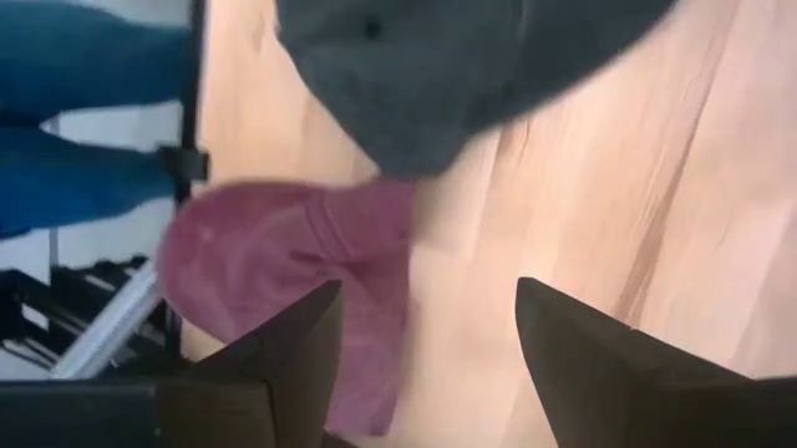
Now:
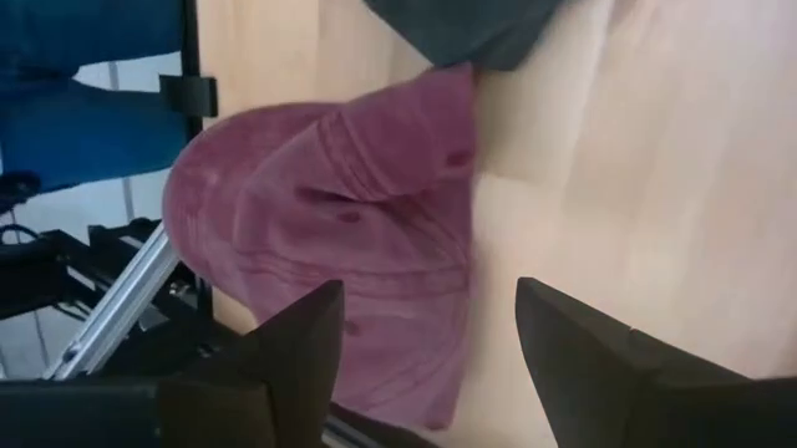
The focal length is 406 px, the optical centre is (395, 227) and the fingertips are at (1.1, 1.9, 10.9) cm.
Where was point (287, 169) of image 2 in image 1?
[279, 235]
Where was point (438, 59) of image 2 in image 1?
[390, 173]
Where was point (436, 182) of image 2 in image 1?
[384, 250]
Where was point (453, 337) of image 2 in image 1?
[394, 363]
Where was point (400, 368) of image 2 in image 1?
[354, 384]
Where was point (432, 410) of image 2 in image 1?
[376, 417]
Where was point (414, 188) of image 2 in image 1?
[370, 254]
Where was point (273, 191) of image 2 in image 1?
[266, 250]
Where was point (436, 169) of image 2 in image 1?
[386, 242]
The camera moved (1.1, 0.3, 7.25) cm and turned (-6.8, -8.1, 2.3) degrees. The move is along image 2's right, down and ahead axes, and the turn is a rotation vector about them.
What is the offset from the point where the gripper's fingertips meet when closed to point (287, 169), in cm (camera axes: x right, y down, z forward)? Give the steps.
Same point in image 1: (279, 235)
Lens distortion: small
Corrected for the turn = (279, 235) rotated by (6.8, 8.1, -2.3) degrees = (338, 191)
Disparity in x = 338 - 287 = 51 px
Pixels from centre = 338 - 395 = -57 px
Depth = (focal length * move right - pixels from centre * move ahead) / disparity = (406 * 1.1 - (-57) * 7.25) / 51 = (446.6 - (-413.25)) / 51 = 859.85 / 51 = 16.9 cm
Right of the camera = (x - centre x) * depth / focal length = (287 - 395) * 16.9 / 406 = -4.5 cm
Down from the camera = (y - centre y) * depth / focal length = (169 - 227) * 16.9 / 406 = -2.4 cm
From the fingertips = (right, down, depth) - fingertips = (-4.5, -2.4, 16.9) - (1.1, 1.9, 10.9) = (-5.6, -4.3, 6.0) cm
Between the fingers? no
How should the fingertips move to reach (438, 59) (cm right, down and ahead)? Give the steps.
Same point in image 1: (390, 173)
Lens distortion: small
Corrected for the turn = (390, 173) rotated by (6.8, 8.1, -2.3) degrees = (445, 121)
Disparity in y = 121 - 59 = 62 px
Pixels from centre = 121 - 227 = -106 px
Depth = (focal length * move down - pixels from centre * move ahead) / disparity = (406 * 0.3 - (-106) * 7.25) / 62 = (121.8 - (-768.5)) / 62 = 890.3 / 62 = 14.4 cm
Right of the camera = (x - centre x) * depth / focal length = (438 - 395) * 14.4 / 406 = 1.5 cm
Down from the camera = (y - centre y) * depth / focal length = (59 - 227) * 14.4 / 406 = -6.0 cm
From the fingertips = (right, down, depth) - fingertips = (1.5, -6.0, 14.4) - (1.1, 1.9, 10.9) = (0.4, -7.9, 3.5) cm
Between the fingers? no
